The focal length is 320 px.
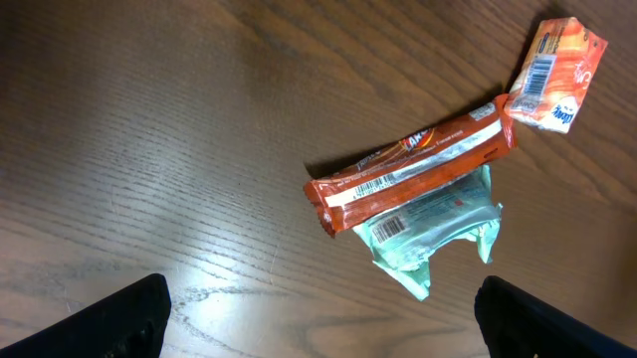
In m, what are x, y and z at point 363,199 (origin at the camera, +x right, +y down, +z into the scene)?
(0.031, 0.014, 0.239)

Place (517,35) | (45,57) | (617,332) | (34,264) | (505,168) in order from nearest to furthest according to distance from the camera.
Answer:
(45,57), (34,264), (517,35), (505,168), (617,332)

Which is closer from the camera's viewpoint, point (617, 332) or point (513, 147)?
point (513, 147)

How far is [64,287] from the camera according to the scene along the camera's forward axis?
0.24m

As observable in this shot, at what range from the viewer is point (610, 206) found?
333 millimetres

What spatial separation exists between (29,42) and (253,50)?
0.419ft

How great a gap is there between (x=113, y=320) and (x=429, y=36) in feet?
0.81

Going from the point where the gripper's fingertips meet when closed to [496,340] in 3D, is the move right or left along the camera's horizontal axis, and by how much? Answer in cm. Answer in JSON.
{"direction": "right", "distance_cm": 4.8}

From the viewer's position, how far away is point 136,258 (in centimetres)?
24.1

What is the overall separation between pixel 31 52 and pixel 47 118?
0.127ft

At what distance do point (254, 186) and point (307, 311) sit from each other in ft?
0.42

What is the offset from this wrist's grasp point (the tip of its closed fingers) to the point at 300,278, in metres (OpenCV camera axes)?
(-0.017, 0.052, 0.183)

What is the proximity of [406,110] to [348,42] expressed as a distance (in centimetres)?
6.8

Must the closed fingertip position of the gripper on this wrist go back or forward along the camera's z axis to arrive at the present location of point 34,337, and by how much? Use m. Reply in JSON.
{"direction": "back", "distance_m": 0.035}

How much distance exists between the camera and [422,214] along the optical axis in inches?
9.80

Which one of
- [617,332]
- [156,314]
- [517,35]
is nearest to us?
[156,314]

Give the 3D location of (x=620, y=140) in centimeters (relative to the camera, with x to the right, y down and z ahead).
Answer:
(28.7, -3.8, 30.7)

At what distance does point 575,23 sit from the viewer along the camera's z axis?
8.72 inches

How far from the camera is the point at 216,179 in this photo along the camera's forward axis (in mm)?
235

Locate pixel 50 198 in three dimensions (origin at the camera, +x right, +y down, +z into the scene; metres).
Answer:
(-0.182, 0.012, 0.215)

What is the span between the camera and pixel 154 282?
0.09 meters

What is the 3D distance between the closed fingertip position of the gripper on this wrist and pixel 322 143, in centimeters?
16.0

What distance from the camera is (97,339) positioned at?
0.07 metres

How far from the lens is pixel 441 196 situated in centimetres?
25.5

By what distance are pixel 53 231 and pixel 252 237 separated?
13.7 centimetres

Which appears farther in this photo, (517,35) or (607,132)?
(607,132)
